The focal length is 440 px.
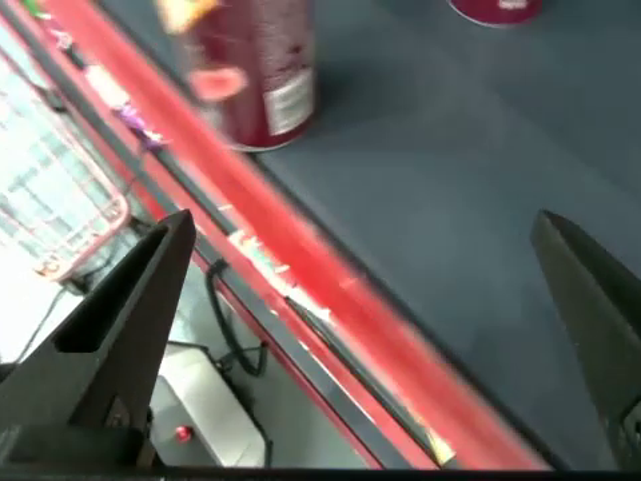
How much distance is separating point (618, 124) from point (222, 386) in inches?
32.31

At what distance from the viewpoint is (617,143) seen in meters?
0.251

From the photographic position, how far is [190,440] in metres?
0.860

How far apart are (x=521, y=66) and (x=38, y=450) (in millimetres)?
305

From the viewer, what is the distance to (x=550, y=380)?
0.198 m

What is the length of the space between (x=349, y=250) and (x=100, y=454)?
16.8 centimetres

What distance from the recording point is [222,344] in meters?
1.119

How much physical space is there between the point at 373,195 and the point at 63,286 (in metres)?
1.156

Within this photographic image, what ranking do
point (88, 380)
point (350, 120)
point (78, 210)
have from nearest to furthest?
point (88, 380) < point (350, 120) < point (78, 210)

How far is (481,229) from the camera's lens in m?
0.227

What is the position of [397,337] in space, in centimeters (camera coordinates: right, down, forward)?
(3.7, 4.7, 21.0)

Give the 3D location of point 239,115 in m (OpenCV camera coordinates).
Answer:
(-0.039, -0.061, 0.213)

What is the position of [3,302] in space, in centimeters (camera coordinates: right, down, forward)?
(-81.9, 16.0, 113.0)

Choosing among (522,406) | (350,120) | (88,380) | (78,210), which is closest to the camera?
(88,380)

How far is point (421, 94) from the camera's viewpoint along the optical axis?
0.867 ft

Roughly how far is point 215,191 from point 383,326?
0.462 ft

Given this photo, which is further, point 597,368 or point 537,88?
point 537,88

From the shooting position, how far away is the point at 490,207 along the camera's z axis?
0.232 metres

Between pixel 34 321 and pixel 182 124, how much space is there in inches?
43.45

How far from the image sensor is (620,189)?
0.239 meters

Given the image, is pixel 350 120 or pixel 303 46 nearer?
pixel 303 46

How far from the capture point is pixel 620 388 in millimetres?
83

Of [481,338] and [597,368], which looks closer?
[597,368]
